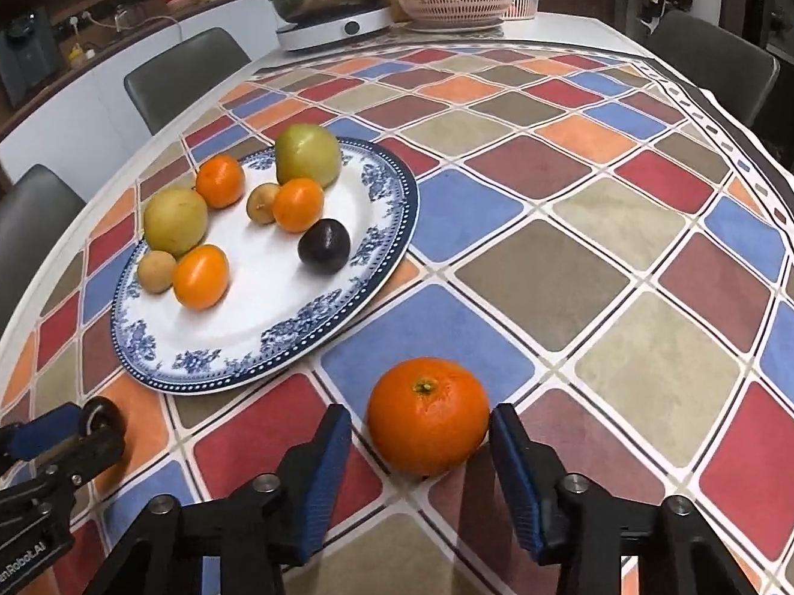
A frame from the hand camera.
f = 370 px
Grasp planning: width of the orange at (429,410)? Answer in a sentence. Side to side, the width of the orange at (429,410) is about 3.9 centimeters.
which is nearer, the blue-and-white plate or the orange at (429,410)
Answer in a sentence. The nearer to the camera, of the blue-and-white plate and the orange at (429,410), is the orange.
